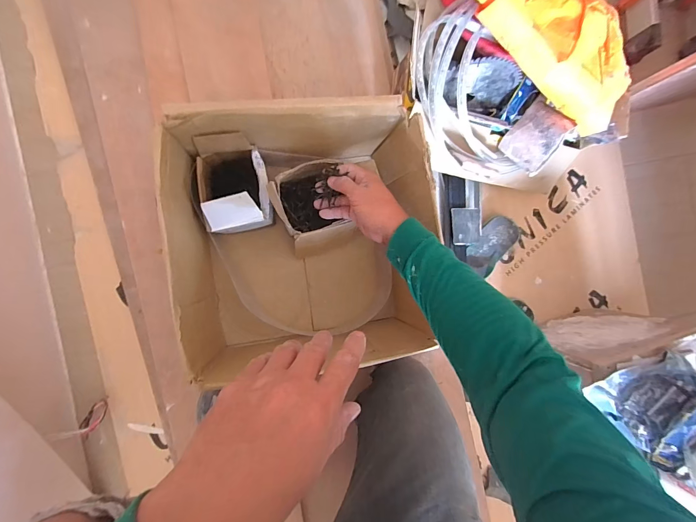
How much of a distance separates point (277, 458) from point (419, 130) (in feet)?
1.523

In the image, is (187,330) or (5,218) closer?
(187,330)

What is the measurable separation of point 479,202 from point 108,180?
0.785 meters

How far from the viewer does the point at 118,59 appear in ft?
2.183

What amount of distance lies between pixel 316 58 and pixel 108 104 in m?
0.420

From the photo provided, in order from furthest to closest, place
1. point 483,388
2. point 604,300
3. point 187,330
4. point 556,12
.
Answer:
point 604,300 → point 556,12 → point 187,330 → point 483,388

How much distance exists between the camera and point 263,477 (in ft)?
0.639

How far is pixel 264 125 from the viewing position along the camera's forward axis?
49.9 centimetres

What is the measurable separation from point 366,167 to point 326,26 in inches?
14.81

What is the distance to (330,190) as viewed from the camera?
534mm

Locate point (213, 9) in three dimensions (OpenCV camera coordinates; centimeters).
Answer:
(-25.8, -48.3, 64.9)

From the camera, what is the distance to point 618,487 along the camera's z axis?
8.53 inches

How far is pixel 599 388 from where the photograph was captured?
53.6cm

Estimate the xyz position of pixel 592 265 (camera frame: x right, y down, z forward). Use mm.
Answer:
(611, 10, 845)

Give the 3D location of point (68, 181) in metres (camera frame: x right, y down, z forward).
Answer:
(-0.561, -0.160, 0.680)

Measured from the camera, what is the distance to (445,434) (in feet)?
1.780

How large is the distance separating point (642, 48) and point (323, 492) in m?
1.262

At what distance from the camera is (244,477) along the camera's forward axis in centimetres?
19.1

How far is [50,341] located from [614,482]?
868 millimetres

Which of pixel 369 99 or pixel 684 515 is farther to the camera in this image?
pixel 369 99

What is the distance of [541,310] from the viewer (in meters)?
0.811

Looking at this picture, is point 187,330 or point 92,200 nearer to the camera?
point 187,330

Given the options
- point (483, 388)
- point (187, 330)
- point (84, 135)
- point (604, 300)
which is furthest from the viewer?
point (604, 300)
